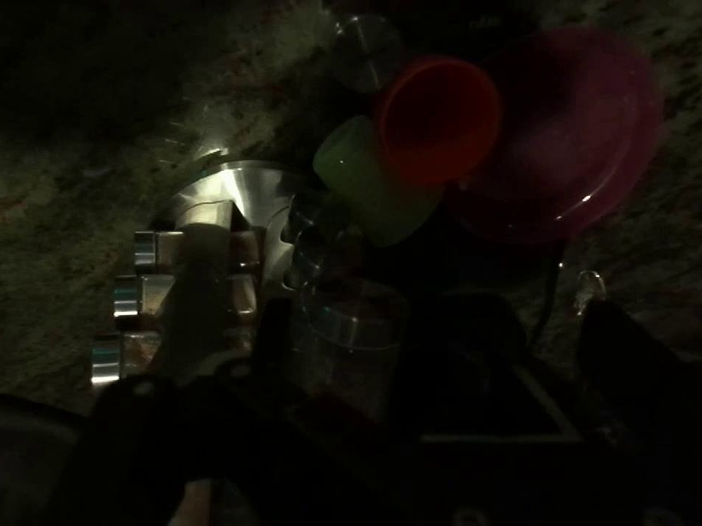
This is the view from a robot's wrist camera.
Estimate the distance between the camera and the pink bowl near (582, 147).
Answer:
464 mm
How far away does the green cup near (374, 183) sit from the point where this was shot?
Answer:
375 mm
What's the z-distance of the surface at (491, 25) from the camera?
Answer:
413 mm
